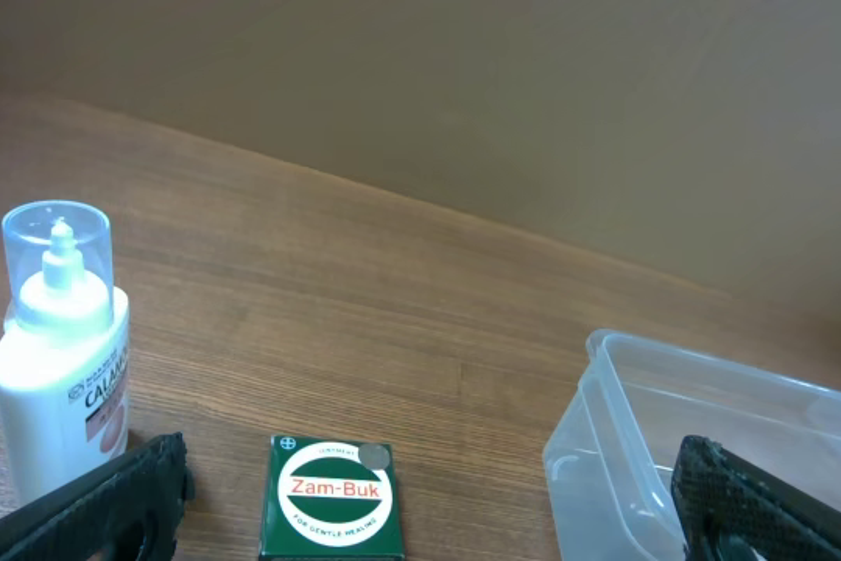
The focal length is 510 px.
Query: How far to go forward till I'm level with the container at (835, 443)?
Result: approx. 191 mm
Query: The green Zam-Buk box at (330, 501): lateral and vertical shift needed to align the TCP?
Result: left: 49 mm; down: 125 mm
Query: Along the approach vector, what's the offset from the TCP to the green Zam-Buk box?
Result: approx. 97 mm
Query: L/R offset to the container at (835, 443) from the tips?
Result: right: 277 mm
